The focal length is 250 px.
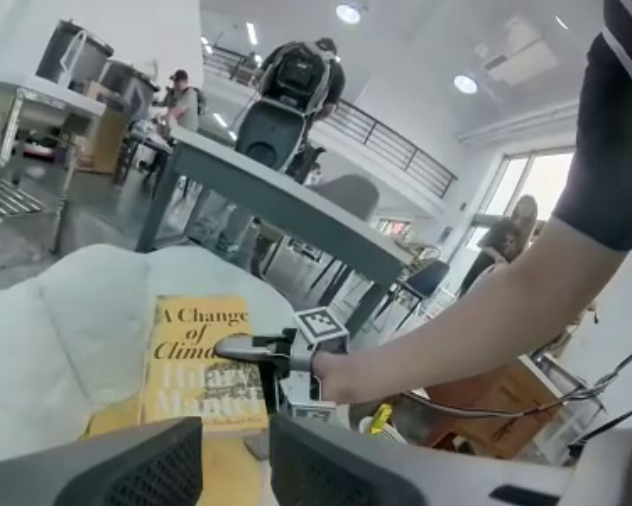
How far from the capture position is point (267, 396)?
29.7 cm

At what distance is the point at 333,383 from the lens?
301 millimetres

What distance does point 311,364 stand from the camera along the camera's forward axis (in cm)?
30.2

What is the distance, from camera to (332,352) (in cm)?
34.2

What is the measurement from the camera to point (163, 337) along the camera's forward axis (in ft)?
0.95

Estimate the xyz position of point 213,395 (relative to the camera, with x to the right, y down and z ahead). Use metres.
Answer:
(-0.113, 0.166, 0.250)

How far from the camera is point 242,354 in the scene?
29.7 centimetres

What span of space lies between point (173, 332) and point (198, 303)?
0.246 feet

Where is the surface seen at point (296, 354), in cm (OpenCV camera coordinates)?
(-2.0, 12.3, 29.8)

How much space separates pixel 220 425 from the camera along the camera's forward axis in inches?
8.91

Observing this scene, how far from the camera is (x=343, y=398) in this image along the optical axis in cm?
29.9

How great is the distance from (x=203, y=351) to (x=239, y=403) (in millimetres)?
87

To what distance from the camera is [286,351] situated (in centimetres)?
31.5

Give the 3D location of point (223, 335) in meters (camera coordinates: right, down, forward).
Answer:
(-0.126, 0.116, 0.327)

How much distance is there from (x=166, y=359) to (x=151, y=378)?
3.1 cm

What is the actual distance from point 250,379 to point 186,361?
0.09m

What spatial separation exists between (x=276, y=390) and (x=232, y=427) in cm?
7.7

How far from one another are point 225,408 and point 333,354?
0.16 metres
